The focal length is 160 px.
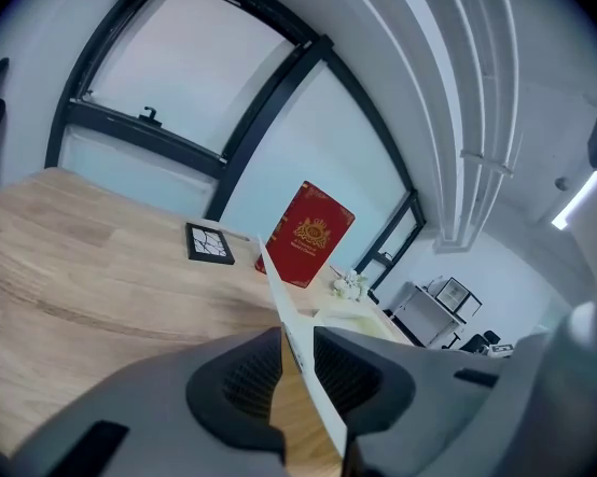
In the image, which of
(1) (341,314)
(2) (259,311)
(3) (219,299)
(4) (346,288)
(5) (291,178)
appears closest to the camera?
(3) (219,299)

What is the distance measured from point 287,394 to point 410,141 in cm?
155.4

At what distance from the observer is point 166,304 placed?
19.9 centimetres

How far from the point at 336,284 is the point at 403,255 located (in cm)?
228.6

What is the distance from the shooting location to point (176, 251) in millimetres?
308

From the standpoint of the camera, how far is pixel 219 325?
22.8 cm

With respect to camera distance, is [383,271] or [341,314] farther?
[383,271]

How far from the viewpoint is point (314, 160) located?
3.203ft

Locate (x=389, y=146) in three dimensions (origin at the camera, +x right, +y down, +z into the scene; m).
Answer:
(0.749, -0.766, 1.166)

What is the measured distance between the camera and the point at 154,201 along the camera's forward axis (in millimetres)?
644

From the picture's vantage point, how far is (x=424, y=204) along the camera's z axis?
1747 mm

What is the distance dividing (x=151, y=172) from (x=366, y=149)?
135.8 centimetres

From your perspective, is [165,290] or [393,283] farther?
[393,283]

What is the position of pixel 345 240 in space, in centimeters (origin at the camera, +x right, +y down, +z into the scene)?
(45.0, 1.8, 153.2)

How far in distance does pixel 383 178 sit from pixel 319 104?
87.5cm

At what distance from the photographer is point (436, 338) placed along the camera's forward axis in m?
2.039

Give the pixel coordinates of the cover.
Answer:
(304,351)

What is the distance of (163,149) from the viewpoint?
1.799ft
